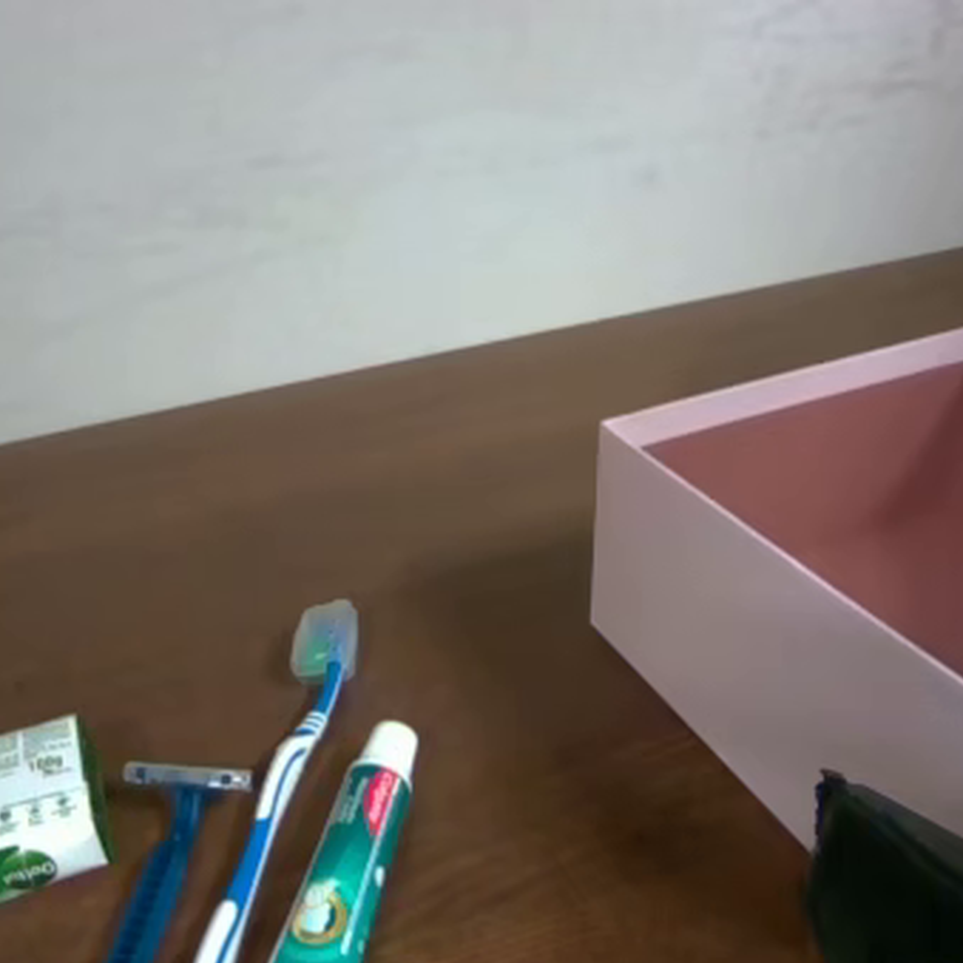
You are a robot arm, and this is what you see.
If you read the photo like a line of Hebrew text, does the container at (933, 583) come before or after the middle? Before.
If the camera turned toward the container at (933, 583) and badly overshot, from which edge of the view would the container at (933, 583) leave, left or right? Left.
